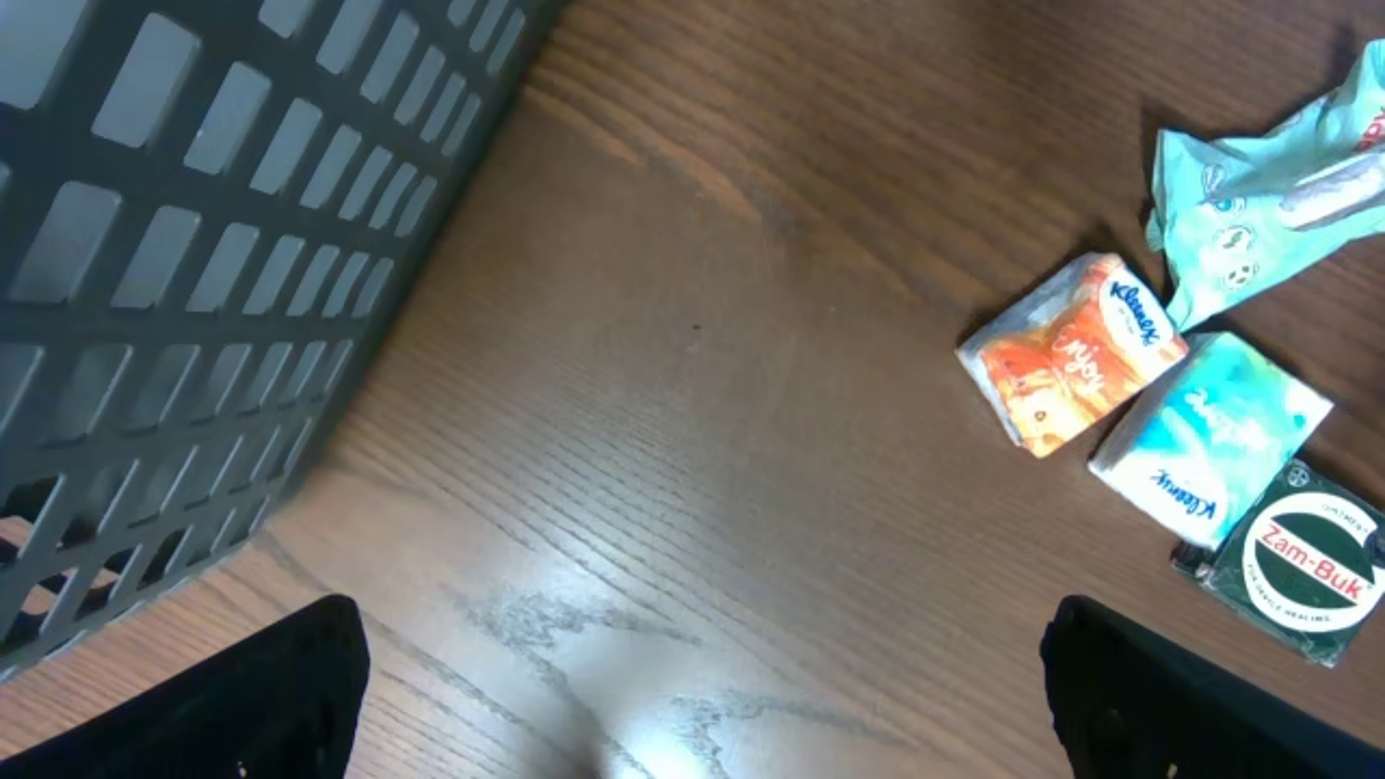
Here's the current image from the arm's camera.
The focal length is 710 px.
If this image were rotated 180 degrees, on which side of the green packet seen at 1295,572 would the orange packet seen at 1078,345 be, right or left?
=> right
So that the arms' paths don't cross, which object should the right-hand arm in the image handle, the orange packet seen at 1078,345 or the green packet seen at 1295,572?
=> the green packet
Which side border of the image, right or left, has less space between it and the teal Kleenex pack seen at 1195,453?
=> right
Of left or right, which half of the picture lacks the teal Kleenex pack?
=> left
